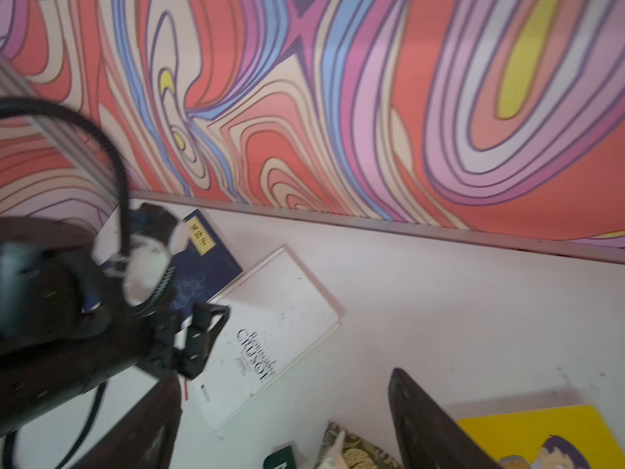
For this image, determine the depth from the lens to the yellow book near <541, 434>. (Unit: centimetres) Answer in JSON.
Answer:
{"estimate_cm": 30.8}
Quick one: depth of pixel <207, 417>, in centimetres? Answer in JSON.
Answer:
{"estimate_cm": 33.9}
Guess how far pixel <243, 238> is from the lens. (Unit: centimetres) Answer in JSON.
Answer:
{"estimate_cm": 48.5}
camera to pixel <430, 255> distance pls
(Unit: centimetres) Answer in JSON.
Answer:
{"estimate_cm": 43.7}
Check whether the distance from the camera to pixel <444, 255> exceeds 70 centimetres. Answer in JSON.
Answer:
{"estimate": false}
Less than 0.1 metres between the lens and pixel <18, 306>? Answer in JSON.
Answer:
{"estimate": false}
